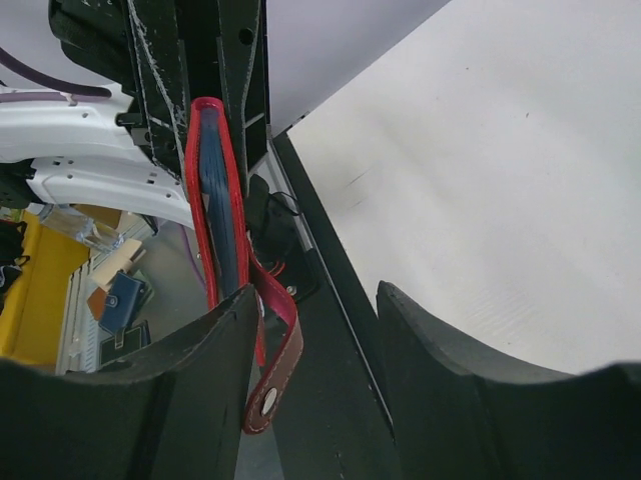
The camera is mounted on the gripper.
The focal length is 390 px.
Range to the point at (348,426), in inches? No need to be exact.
16 in.

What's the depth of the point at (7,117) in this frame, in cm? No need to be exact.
34 cm.

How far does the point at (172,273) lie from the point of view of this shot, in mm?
684 mm.

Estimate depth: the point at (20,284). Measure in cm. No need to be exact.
208 cm.

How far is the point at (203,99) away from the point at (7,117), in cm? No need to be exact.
30 cm.

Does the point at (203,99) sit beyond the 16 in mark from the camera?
No.

